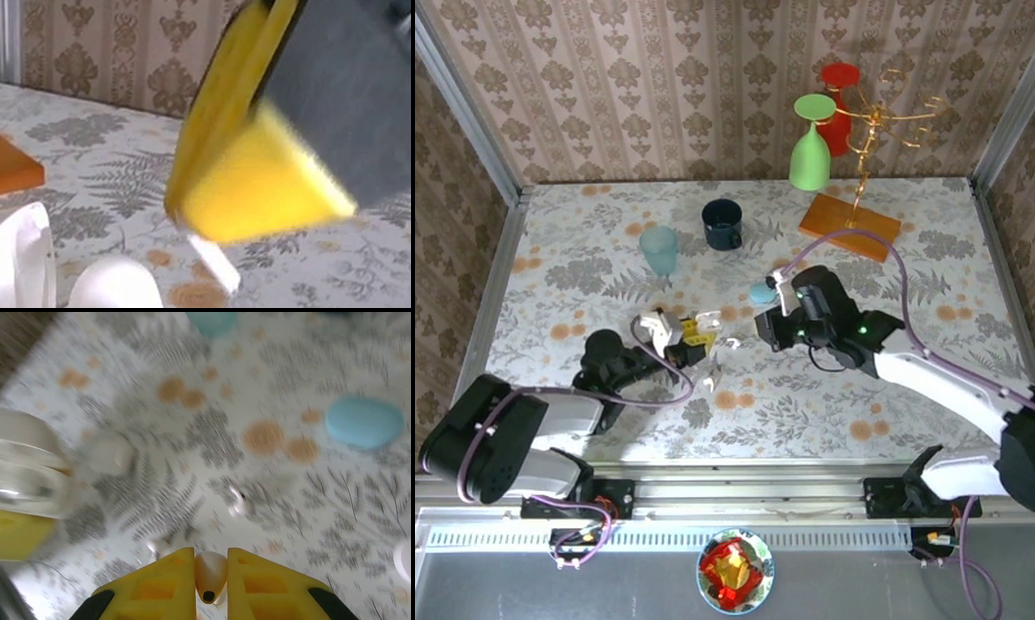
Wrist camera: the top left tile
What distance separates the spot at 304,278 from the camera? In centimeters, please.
45 cm
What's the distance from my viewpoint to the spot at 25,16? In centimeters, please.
86 cm
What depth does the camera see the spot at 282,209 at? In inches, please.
6 in
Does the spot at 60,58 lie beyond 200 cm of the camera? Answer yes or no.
no
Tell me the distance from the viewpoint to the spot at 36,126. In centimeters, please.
68 cm
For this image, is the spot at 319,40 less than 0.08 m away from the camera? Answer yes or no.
no
